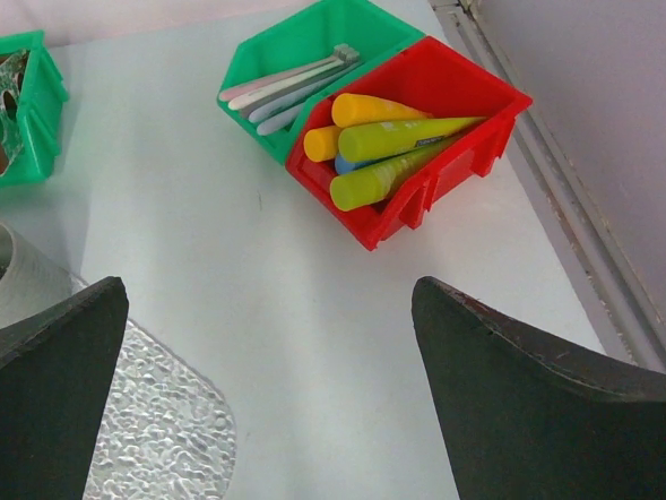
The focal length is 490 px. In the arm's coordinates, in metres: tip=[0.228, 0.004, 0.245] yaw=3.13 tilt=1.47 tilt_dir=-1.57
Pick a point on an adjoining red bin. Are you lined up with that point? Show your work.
Adjoining red bin: pixel (425, 78)
Spot straight below the gripper: (320, 438)
Error right in the image: about 0.121 m
Error up in the image: about 0.307 m
Image right, in the arm's axes = (cos(yaw), sin(yaw)) = (cos(3.13), sin(3.13)) = (-1.000, 0.012)
Image up, in the arm's axes = (-sin(yaw), cos(yaw)) = (-0.012, -1.000)
Move = error right * image right + error up * image up = 0.121 * (-1.000, 0.012) + 0.307 * (-0.012, -1.000) = (-0.125, -0.306) m
New position = tip + move = (0.228, 0.004) + (-0.125, -0.306) = (0.103, -0.302) m
Length of the move = sqrt((-0.125)^2 + (-0.306)^2) = 0.331 m
Lined up (within 0.02 m)? 0.331 >= 0.02, so no
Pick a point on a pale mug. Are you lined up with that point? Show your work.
Pale mug: pixel (9, 284)
Spot straight below the gripper: (320, 438)
Error right in the image: about -0.218 m
Error up in the image: about 0.094 m
Image right, in the arm's axes = (cos(yaw), sin(yaw)) = (cos(3.13), sin(3.13)) = (-1.000, 0.012)
Image up, in the arm's axes = (-sin(yaw), cos(yaw)) = (-0.012, -1.000)
Move = error right * image right + error up * image up = -0.218 * (-1.000, 0.012) + 0.094 * (-0.012, -1.000) = (0.217, -0.097) m
New position = tip + move = (0.228, 0.004) + (0.217, -0.097) = (0.445, -0.093) m
Length of the move = sqrt(0.217^2 + (-0.097)^2) = 0.238 m
Lined up (within 0.02 m)? 0.238 >= 0.02, so no
